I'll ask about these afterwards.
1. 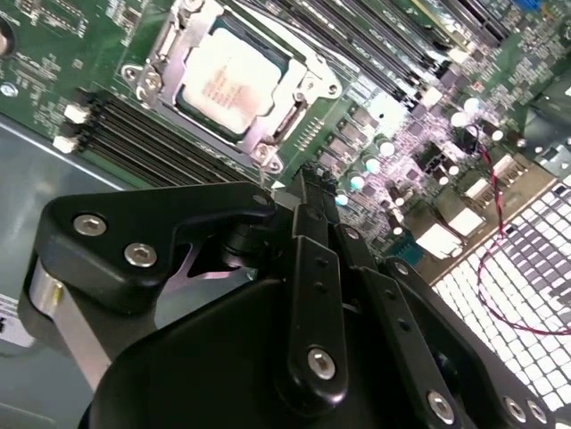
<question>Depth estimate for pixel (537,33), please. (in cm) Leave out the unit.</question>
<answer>17.8</answer>
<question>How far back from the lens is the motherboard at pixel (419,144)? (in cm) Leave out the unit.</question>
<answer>20.8</answer>
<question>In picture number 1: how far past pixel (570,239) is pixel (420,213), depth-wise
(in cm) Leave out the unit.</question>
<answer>6.4</answer>
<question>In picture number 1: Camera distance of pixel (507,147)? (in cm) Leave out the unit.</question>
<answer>20.1</answer>
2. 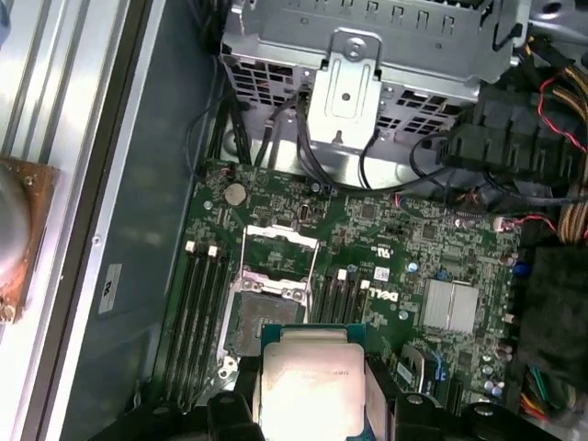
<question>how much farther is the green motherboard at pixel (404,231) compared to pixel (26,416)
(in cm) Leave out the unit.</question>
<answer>15.6</answer>
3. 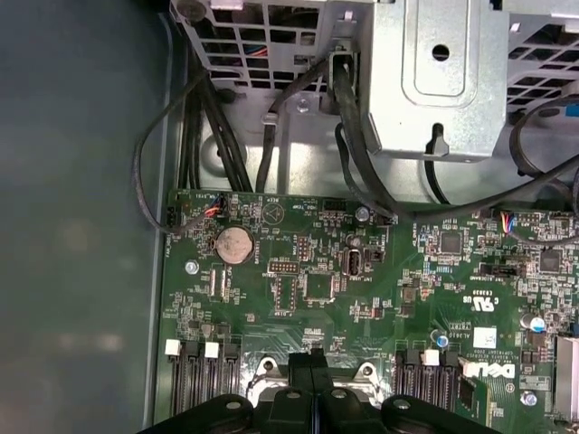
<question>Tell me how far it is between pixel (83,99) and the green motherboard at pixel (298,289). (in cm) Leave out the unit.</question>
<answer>13.8</answer>
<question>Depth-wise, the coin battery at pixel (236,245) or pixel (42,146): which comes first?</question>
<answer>pixel (42,146)</answer>
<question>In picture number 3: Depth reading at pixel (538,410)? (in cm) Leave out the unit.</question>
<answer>20.2</answer>
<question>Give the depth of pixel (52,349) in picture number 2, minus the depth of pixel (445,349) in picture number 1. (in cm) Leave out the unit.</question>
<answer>8.6</answer>
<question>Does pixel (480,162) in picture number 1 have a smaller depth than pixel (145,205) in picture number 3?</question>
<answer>No</answer>
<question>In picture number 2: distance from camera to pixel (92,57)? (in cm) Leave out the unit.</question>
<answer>36.7</answer>
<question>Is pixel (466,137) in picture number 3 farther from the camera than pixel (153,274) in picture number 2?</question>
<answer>No</answer>
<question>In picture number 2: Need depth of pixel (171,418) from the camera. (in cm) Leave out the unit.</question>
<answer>10.0</answer>
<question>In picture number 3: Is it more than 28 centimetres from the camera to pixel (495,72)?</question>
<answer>No</answer>
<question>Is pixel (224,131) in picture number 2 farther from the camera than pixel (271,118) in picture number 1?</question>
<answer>Yes</answer>
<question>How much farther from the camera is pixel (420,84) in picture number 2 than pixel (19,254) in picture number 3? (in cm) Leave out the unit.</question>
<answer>17.0</answer>
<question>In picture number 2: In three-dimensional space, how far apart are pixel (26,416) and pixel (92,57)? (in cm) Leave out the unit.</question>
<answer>33.3</answer>
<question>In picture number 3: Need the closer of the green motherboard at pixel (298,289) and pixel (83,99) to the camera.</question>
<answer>pixel (83,99)</answer>
